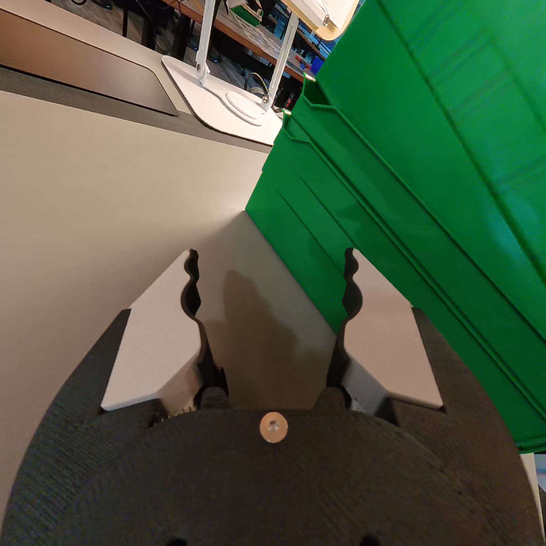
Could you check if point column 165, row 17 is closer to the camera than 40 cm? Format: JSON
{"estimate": false}
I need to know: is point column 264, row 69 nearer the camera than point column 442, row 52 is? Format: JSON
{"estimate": false}
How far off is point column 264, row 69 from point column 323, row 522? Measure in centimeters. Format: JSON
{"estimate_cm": 222}
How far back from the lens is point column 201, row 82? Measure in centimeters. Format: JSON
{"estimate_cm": 35}
